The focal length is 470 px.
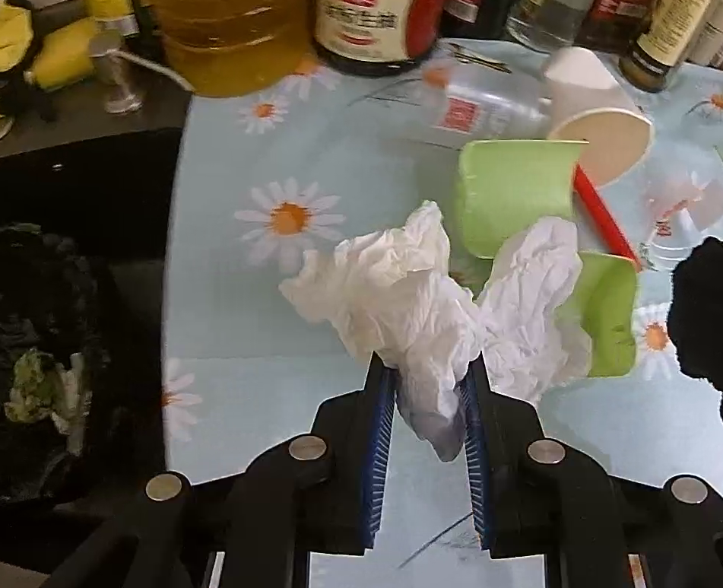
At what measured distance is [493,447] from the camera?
0.08 metres

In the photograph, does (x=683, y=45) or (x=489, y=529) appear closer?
(x=489, y=529)

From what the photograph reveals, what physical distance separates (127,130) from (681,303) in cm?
35.4

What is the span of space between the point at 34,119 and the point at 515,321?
1.305 feet

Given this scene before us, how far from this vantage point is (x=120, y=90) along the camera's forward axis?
0.29 m

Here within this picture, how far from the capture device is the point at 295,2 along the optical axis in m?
0.27

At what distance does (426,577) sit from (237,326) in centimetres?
16.9

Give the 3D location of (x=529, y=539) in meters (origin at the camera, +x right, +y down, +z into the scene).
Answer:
(0.025, 0.041, 0.065)

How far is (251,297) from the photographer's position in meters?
0.26

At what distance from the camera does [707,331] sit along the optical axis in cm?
12.9

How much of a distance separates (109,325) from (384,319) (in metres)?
0.28

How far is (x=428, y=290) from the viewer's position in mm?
110

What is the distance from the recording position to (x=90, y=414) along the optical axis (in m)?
0.28

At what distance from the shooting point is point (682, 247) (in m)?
0.28

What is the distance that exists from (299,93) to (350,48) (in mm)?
50

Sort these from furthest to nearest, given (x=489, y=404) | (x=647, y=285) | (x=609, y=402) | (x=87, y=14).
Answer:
1. (x=87, y=14)
2. (x=647, y=285)
3. (x=609, y=402)
4. (x=489, y=404)

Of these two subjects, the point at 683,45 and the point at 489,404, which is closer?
the point at 489,404

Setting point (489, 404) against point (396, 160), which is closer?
point (489, 404)

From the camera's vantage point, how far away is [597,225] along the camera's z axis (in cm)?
28.1

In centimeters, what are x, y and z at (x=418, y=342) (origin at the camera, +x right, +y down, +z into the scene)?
(1.2, 1.1, 10.1)

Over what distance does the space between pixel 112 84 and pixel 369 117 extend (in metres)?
0.19

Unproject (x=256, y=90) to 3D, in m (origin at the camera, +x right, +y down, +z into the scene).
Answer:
(-0.080, -0.144, 0.313)

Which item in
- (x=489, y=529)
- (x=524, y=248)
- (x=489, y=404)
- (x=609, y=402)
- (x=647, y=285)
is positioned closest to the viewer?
(x=489, y=529)
